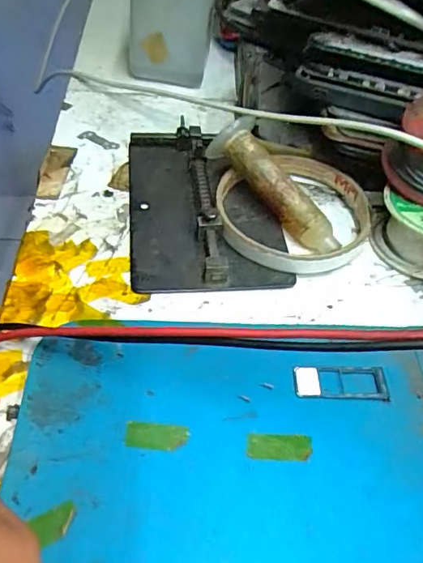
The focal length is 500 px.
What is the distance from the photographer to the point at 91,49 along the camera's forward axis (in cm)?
75.1

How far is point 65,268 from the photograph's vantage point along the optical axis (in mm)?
236

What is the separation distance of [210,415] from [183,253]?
8.5cm

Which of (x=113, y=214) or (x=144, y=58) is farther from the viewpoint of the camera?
(x=144, y=58)

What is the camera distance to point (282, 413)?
198mm

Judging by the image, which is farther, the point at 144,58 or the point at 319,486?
the point at 144,58

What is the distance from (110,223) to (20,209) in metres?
1.517

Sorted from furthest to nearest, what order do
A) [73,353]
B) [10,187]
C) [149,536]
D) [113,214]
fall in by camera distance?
[10,187]
[113,214]
[73,353]
[149,536]

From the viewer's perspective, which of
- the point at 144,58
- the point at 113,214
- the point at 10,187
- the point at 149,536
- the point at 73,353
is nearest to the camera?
the point at 149,536

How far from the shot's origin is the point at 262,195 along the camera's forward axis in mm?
261

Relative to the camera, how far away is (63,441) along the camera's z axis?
18.2 centimetres

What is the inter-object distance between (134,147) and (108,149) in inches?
0.62

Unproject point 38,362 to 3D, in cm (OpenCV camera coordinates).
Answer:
(-7.1, 3.3, 20.2)

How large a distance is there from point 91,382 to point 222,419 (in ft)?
0.178

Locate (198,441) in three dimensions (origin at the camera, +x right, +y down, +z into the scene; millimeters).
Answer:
(-5, 61, 188)

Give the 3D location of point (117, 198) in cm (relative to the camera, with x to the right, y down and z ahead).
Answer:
(-5.2, -4.6, 27.2)

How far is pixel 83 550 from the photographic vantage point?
0.526 ft

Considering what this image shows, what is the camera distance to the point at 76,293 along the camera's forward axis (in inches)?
8.94

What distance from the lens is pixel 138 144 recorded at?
300 millimetres

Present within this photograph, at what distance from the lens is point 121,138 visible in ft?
1.004

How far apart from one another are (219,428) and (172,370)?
0.031 meters

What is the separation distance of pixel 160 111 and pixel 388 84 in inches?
5.59
